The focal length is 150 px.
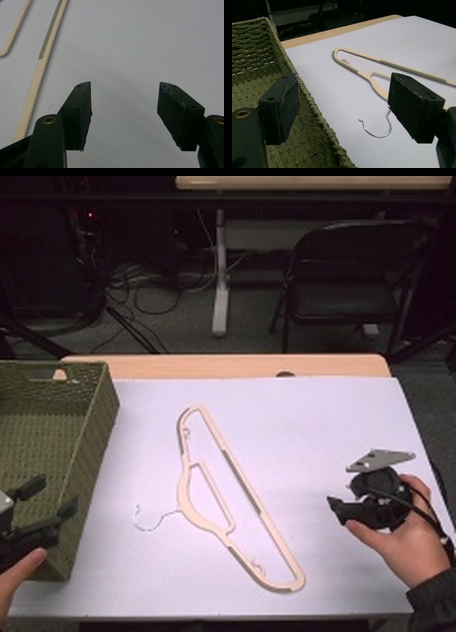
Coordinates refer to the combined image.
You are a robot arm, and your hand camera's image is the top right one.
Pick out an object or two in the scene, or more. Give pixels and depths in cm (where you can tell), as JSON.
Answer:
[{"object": "basket wall", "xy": [239, 63], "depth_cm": 33.2}, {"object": "hanger", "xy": [375, 82]}]

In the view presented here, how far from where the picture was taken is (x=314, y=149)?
218mm

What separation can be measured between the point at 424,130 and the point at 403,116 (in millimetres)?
15

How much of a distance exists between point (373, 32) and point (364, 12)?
113.7 centimetres

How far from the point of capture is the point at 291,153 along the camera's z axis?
0.21 metres

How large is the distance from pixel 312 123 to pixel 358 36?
0.43 meters

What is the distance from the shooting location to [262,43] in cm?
33.4

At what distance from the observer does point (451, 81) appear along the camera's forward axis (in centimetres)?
35.4

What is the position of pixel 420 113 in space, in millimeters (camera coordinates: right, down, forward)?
(37, 14, 76)

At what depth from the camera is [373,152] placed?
229 millimetres

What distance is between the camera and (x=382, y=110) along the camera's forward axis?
0.944 feet

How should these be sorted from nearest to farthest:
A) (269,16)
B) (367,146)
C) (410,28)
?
1. (367,146)
2. (410,28)
3. (269,16)

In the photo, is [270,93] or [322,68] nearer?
[270,93]

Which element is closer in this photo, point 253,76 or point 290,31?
point 253,76

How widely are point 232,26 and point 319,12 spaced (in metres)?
0.96

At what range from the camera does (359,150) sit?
23.0 cm

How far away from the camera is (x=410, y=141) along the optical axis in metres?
0.24

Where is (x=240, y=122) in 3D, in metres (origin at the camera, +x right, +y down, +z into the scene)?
(-0.044, 0.017, 0.062)
